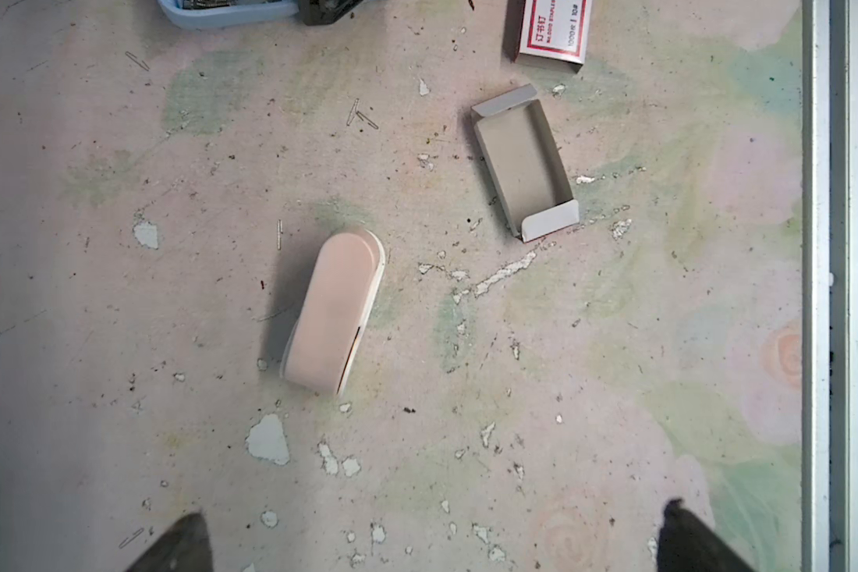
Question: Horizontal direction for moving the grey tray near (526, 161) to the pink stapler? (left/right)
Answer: left

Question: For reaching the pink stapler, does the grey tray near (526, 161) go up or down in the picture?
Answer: down

